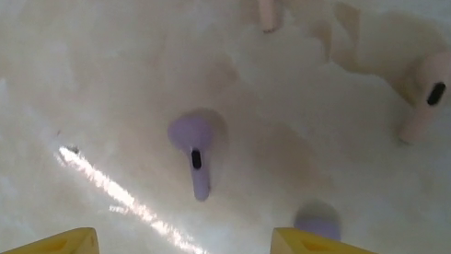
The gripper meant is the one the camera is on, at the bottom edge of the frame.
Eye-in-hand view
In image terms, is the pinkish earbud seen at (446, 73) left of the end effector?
Nope
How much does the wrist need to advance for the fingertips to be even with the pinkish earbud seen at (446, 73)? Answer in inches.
1.6 in
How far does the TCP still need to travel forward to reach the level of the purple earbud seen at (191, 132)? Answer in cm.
5.3 cm
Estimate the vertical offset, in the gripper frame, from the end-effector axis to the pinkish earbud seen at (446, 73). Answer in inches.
Up: 1.3 in
